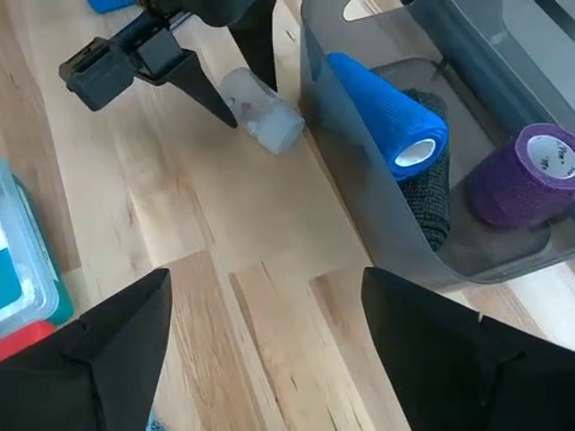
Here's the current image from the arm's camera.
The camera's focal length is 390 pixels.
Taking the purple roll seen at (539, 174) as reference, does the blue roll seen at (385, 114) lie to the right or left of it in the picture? left
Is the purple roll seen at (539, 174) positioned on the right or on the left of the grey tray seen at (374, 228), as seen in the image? right
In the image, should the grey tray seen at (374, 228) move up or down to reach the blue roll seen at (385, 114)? up
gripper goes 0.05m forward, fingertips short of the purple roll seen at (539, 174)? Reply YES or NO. YES
